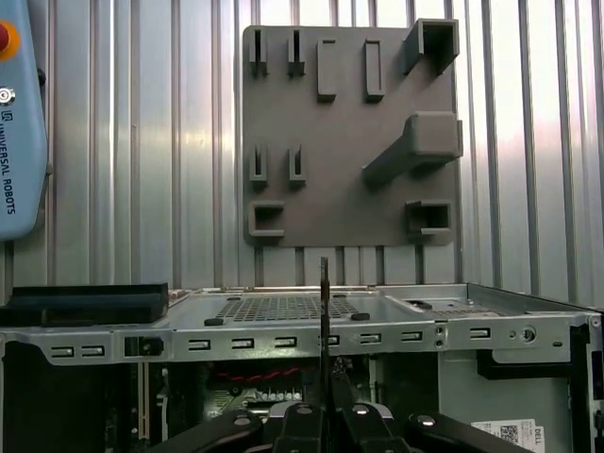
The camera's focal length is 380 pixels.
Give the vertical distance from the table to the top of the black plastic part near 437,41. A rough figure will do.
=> About 44 millimeters
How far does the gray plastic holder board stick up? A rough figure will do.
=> About 143 millimeters
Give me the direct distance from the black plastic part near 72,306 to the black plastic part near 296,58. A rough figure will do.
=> About 276 millimeters
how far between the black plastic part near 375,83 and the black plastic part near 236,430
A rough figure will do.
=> About 335 millimeters
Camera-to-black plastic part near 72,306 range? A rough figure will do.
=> About 211 millimeters
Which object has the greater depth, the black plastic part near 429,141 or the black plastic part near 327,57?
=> The black plastic part near 327,57
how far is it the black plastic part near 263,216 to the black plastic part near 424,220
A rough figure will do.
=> About 151 millimeters
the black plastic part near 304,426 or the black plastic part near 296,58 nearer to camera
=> The black plastic part near 304,426
